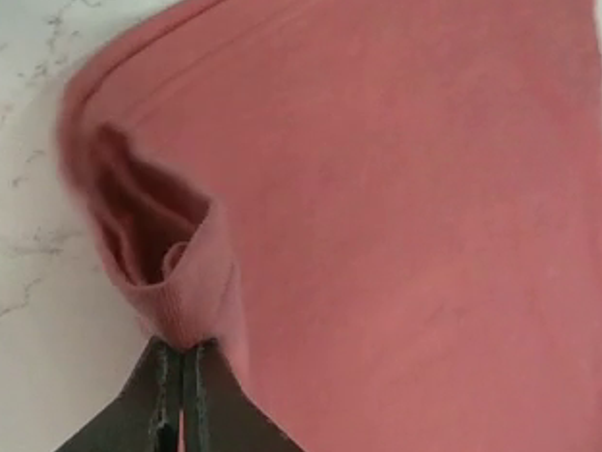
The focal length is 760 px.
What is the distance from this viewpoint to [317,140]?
1.032 feet

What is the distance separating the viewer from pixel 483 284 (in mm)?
402

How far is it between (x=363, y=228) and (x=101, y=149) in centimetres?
13.1

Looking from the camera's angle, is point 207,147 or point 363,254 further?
point 363,254

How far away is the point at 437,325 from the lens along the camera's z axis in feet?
1.270

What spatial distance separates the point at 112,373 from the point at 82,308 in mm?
32

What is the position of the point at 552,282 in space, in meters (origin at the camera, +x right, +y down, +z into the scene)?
(0.137, 0.032, 0.439)

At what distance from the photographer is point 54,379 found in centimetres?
27.2

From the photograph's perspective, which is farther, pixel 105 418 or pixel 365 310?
pixel 365 310

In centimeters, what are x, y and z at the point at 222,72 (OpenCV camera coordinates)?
(-2.9, -5.7, 28.2)

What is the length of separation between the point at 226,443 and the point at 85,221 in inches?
7.54

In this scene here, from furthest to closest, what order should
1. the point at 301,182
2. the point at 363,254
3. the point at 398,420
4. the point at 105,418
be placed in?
the point at 398,420, the point at 363,254, the point at 301,182, the point at 105,418

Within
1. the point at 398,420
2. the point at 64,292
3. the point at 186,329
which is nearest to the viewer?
the point at 186,329

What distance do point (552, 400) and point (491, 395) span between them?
5.9 cm

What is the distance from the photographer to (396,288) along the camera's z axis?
363 mm

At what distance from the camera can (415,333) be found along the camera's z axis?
0.379 metres

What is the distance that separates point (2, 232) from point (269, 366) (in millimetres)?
131

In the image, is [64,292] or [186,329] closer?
[186,329]

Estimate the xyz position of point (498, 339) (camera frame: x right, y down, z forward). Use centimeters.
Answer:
(10.4, 6.1, 42.1)

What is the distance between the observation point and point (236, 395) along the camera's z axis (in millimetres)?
105

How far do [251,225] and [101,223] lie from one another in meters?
0.070

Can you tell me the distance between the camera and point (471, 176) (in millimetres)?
378

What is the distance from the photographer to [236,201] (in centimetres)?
29.7
